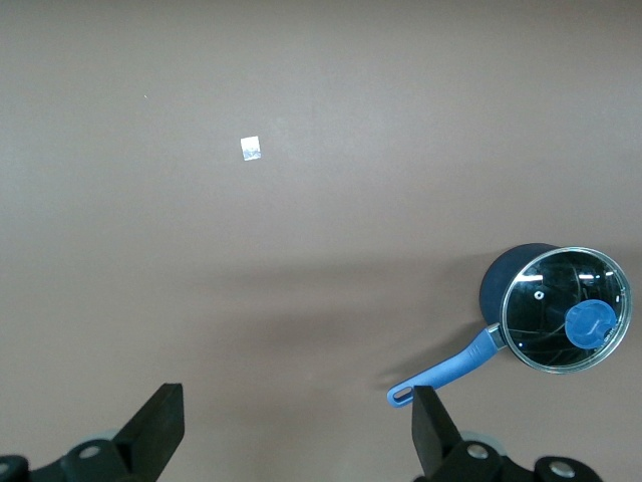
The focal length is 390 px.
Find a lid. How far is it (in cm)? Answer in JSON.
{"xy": [567, 306], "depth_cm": 50.3}
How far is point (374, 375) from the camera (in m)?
0.60
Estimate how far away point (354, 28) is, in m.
0.53
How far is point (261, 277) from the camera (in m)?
0.57
